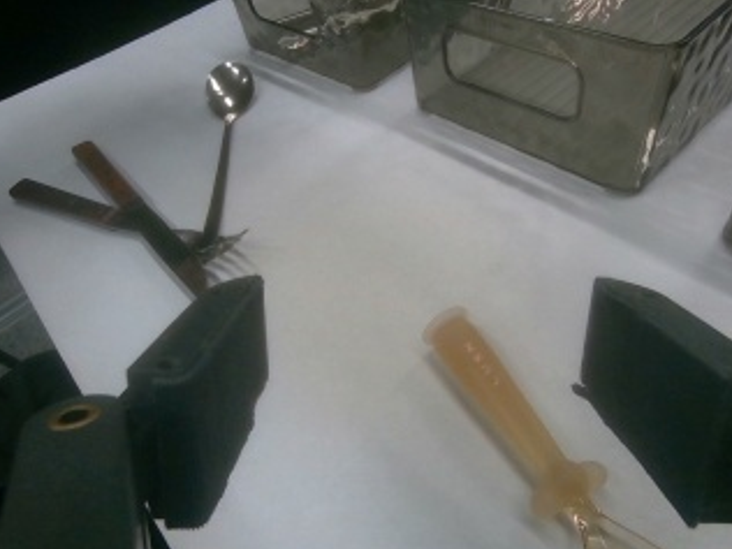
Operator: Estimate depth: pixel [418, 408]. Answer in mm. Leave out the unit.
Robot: 194
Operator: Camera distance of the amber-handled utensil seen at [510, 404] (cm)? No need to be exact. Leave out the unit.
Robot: 18
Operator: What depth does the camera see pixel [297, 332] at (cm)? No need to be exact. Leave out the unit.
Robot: 23
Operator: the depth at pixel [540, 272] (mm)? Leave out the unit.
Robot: 224
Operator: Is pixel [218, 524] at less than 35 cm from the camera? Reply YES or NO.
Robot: YES
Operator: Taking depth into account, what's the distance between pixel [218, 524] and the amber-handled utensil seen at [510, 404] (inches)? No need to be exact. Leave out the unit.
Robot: 4
